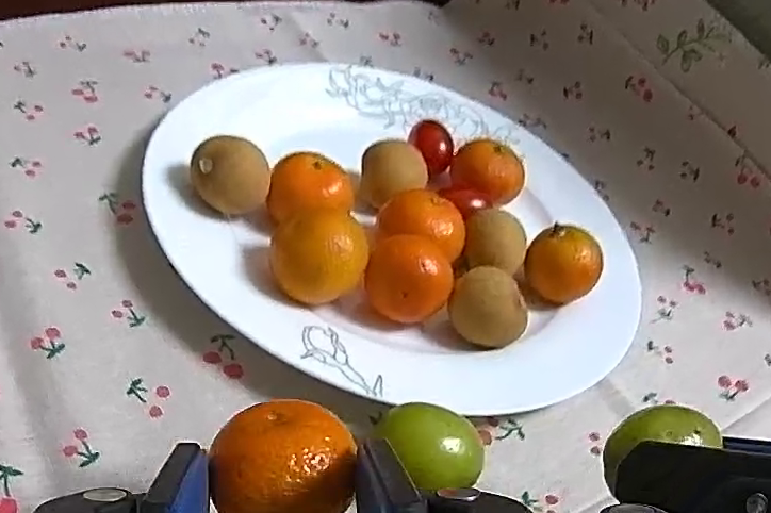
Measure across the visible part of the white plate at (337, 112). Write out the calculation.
Actual size ≈ 20.1 cm
Edges: (152, 133), (629, 342)
Apparent size = √((629 - 152)² + (342 - 133)²) = 521 px
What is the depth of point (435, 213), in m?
0.284
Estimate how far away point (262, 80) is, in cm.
35.5
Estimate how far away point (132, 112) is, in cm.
34.0
